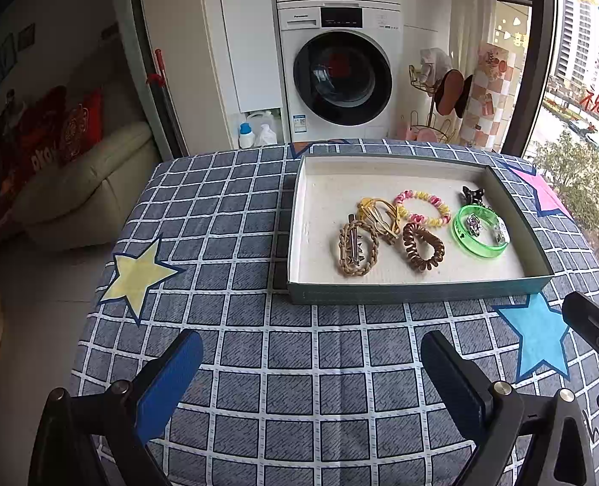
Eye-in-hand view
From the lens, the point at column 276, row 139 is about 57 inches away.
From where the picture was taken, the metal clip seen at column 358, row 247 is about 11 inches away.
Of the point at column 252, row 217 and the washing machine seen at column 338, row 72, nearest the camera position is the point at column 252, row 217.
